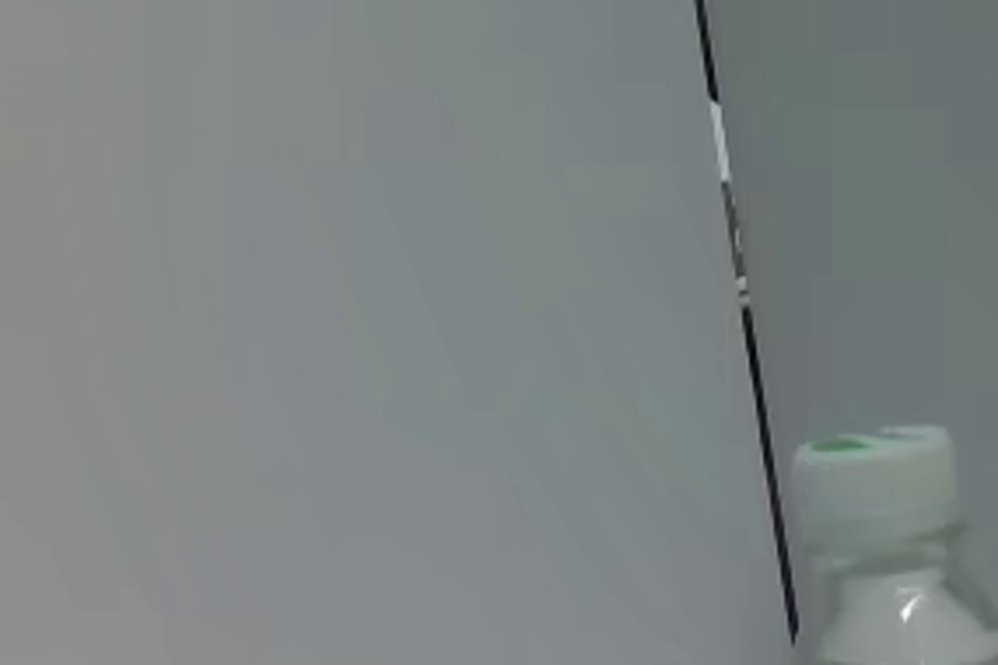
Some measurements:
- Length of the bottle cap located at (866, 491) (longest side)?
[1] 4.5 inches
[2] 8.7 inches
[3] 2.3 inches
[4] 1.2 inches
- [4]
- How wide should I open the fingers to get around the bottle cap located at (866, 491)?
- 0.8 inches
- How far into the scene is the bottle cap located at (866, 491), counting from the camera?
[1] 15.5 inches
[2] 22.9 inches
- [1]
